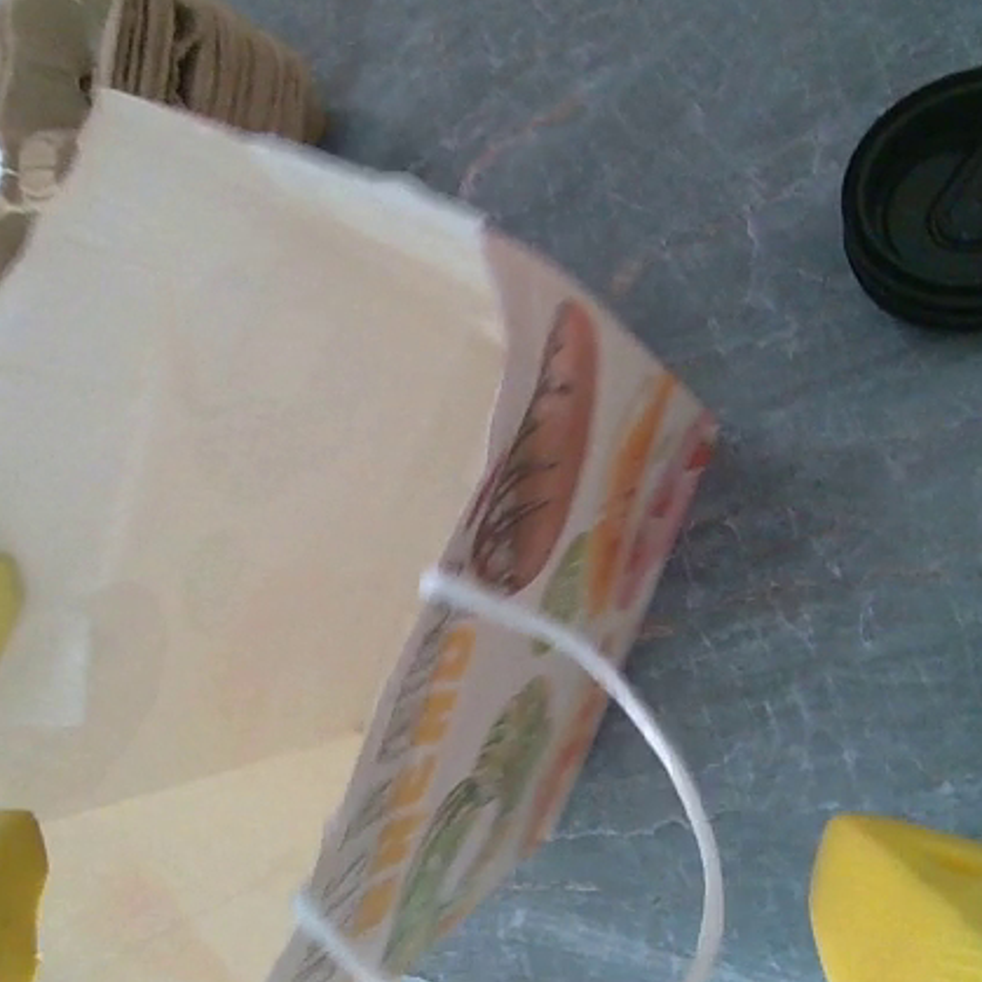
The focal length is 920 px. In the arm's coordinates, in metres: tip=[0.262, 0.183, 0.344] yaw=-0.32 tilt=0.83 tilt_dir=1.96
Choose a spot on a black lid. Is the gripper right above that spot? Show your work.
Black lid: at (948, 186)
Spot straight below the gripper: (918, 696)
Gap right in the picture ≈ 0.028 m
Gap up in the picture ≈ 0.188 m
Picture right, in the arm's axes = (cos(yaw), sin(yaw)) = (cos(-0.32), sin(-0.32)) = (0.949, -0.315)
Picture up, in the arm's axes = (-sin(yaw), cos(yaw)) = (0.315, 0.949)
Move = gap right × picture right + gap up × picture up = 0.028 × (0.949, -0.315) + 0.188 × (0.315, 0.949) = (0.086, 0.170) m
New position = tip + move = (0.262, 0.183) + (0.086, 0.170) = (0.348, 0.353) m
Distance to move = √(0.086² + 0.170²) = 0.191 m
Lined up (within 0.02 m)? 0.191 ≥ 0.02, so no
